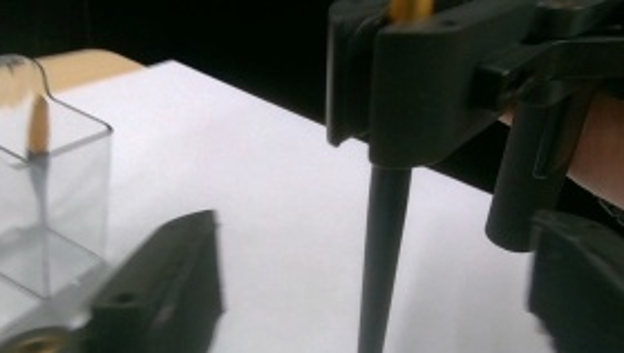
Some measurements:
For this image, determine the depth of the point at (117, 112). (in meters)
The depth is 0.434 m.
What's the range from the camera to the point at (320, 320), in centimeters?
Close to 28.1 cm.
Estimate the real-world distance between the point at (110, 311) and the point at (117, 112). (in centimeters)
Around 40.2 cm.
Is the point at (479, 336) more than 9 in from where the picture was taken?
Yep
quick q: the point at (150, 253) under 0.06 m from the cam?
Nope
